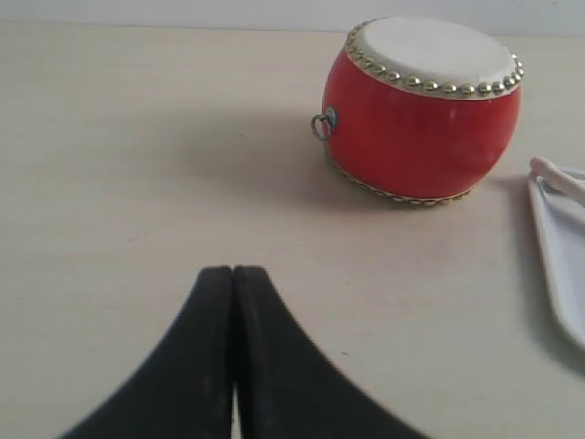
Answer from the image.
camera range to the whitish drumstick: 42.1 centimeters
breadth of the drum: 13.3 centimeters
